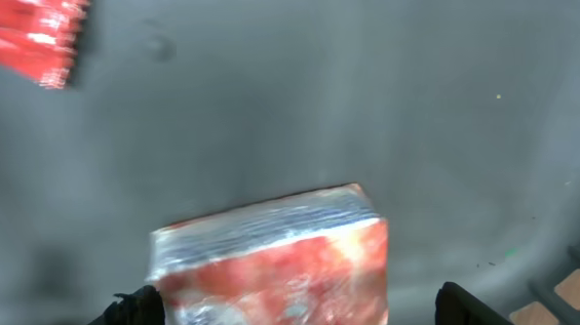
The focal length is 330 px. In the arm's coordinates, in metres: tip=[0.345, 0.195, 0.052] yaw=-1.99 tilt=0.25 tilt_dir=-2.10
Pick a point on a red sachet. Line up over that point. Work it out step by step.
Red sachet: pixel (28, 27)
Going straight down, the gripper lands at: (298, 281)
Offset right in the image ≈ -0.058 m
Offset up in the image ≈ 0.071 m
Image right, in the arm's axes = (cos(yaw), sin(yaw)) = (cos(-1.99), sin(-1.99)) = (-0.407, -0.913)
Image up, in the arm's axes = (-sin(yaw), cos(yaw)) = (0.913, -0.407)
Move = offset right · image right + offset up · image up = -0.058 · (-0.407, -0.913) + 0.071 · (0.913, -0.407) = (0.088, 0.024) m
New position = tip + move = (0.345, 0.195) + (0.088, 0.024) = (0.433, 0.219) m
Length of the move = √(0.088² + 0.024²) = 0.091 m
Already lined up (within 0.02 m)? 0.091 ≥ 0.02, so no
